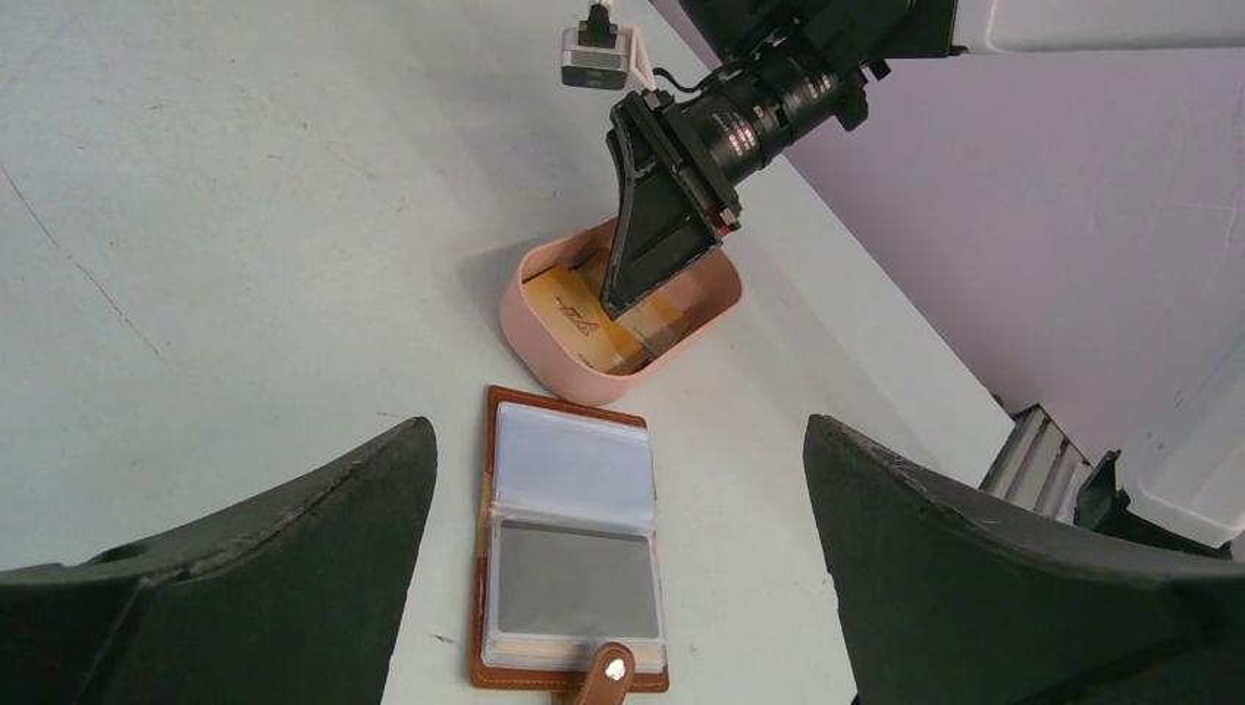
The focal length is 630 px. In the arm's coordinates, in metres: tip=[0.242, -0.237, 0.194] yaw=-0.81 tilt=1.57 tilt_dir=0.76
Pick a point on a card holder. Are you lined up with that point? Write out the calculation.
Card holder: at (551, 514)
Going straight down, the gripper lands at: (418, 633)
Offset right in the image ≈ 0.054 m
Offset up in the image ≈ 0.062 m
Image right, in the arm's axes = (cos(yaw), sin(yaw)) = (cos(-0.81), sin(-0.81)) = (0.689, -0.724)
Image up, in the arm's axes = (-sin(yaw), cos(yaw)) = (0.724, 0.689)
Move = offset right × image right + offset up × image up = 0.054 × (0.689, -0.724) + 0.062 × (0.724, 0.689) = (0.082, 0.004) m
Goal = tip + move = (0.242, -0.237) + (0.082, 0.004) = (0.324, -0.233) m
Distance to move = √(0.082² + 0.004²) = 0.082 m
Lined up (within 0.02 m)? 0.082 ≥ 0.02, so no
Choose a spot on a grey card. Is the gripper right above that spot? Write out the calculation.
Grey card: at (577, 583)
Going straight down, the gripper lands at: (418, 633)
Offset right in the image ≈ 0.071 m
Offset up in the image ≈ 0.029 m
Image right, in the arm's axes = (cos(yaw), sin(yaw)) = (cos(-0.81), sin(-0.81)) = (0.689, -0.724)
Image up, in the arm's axes = (-sin(yaw), cos(yaw)) = (0.724, 0.689)
Move = offset right × image right + offset up × image up = 0.071 × (0.689, -0.724) + 0.029 × (0.724, 0.689) = (0.070, -0.031) m
Goal = tip + move = (0.242, -0.237) + (0.070, -0.031) = (0.312, -0.268) m
Distance to move = √(0.070² + (-0.031)²) = 0.077 m
Lined up (within 0.02 m)? 0.077 ≥ 0.02, so no
